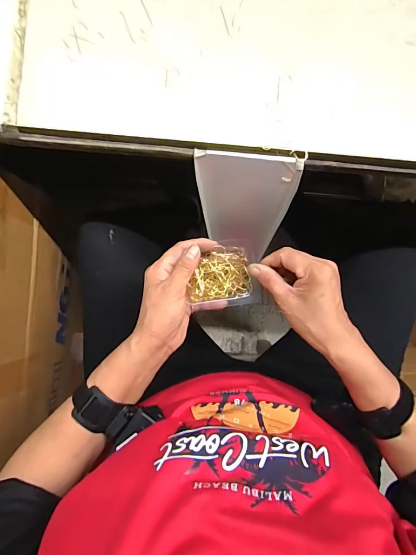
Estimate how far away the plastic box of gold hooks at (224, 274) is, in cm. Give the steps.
Endpoints: (219, 245), (219, 310)
Actual span ≈ 7.4 cm
Span in the image = 310 − 245 = 65 px
Focal length ≈ 340 px
Distance from the camera = focal length × actual span / span in the image = 340 × 7.4 / 65 = 38.7 cm
